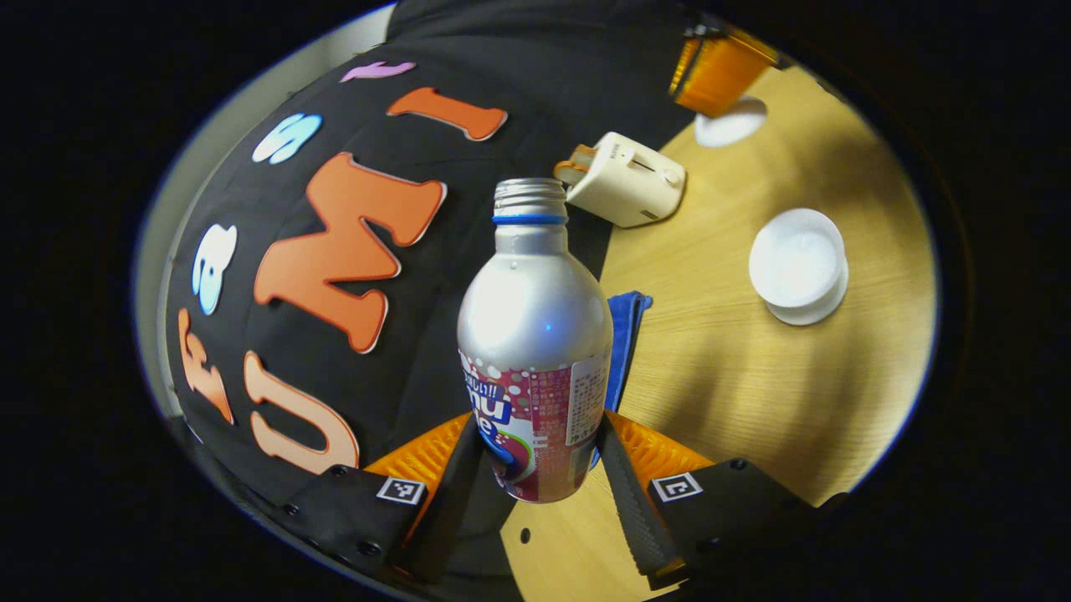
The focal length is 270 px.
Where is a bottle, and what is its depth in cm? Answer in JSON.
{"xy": [533, 320], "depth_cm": 8.1}
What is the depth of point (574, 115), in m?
0.468
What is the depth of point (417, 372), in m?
0.376
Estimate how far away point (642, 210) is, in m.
0.364
